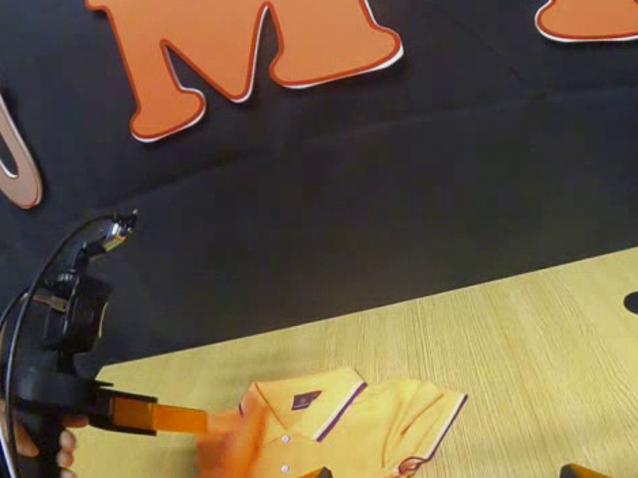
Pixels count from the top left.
> Camera distance of point column 185, row 325?
It's 0.725 m away.
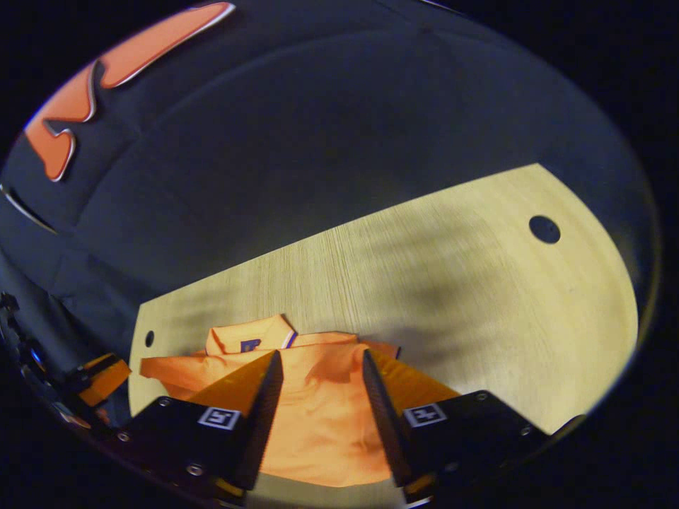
> Camera distance of the wooden table located at column 463, row 283?
It's 0.245 m away.
